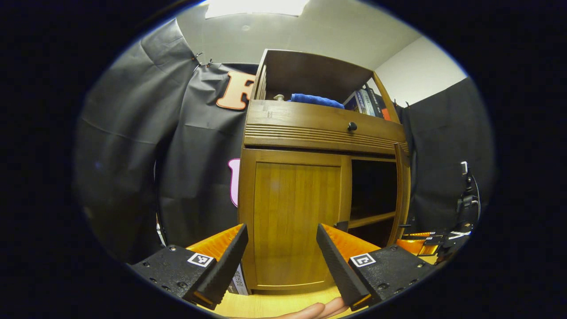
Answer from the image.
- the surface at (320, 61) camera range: 519 mm
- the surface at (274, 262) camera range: 279 mm
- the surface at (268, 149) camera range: 326 mm
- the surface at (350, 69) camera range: 525 mm
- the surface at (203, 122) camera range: 595 mm
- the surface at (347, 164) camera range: 337 mm
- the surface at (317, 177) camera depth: 325 mm
